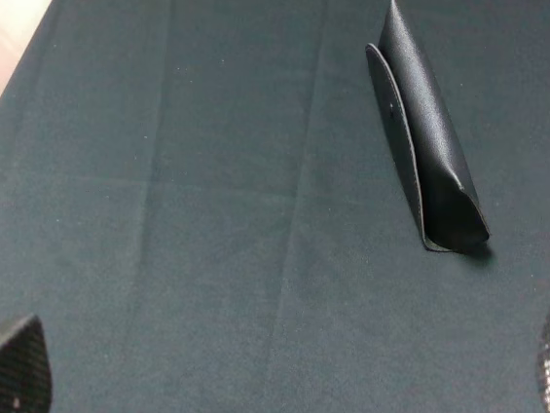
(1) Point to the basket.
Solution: not visible
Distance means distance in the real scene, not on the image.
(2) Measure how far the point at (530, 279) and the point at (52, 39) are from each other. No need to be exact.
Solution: roughly 0.41 m
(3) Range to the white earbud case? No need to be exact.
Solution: not in this picture
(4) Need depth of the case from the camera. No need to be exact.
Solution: roughly 0.36 m
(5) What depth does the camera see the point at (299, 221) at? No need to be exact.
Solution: roughly 0.41 m
